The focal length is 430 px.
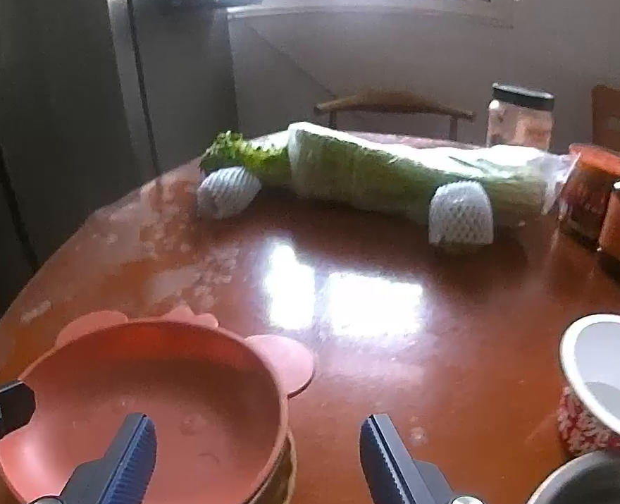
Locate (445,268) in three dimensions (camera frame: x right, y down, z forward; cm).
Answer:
(12.4, 1.2, 38.4)

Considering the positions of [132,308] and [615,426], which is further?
[132,308]

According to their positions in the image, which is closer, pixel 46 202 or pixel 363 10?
pixel 46 202

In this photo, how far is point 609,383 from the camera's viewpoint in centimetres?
24.4

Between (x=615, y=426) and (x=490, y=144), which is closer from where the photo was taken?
(x=615, y=426)

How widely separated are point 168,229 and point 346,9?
1125mm

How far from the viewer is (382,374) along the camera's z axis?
0.274 m

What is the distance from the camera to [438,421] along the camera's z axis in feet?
0.787

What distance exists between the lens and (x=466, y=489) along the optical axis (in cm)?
19.8

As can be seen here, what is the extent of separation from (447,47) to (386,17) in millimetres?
212

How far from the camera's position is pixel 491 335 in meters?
0.306

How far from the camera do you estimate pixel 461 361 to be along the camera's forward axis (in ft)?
0.929

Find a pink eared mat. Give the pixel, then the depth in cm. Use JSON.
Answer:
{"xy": [277, 359], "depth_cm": 21.2}

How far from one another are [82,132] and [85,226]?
0.535 meters

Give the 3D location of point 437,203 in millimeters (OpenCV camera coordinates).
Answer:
(117, -46, 387)

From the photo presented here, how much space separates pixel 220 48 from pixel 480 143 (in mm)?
888

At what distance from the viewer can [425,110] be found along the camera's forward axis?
50.28 inches

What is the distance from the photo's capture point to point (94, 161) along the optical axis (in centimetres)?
91.7
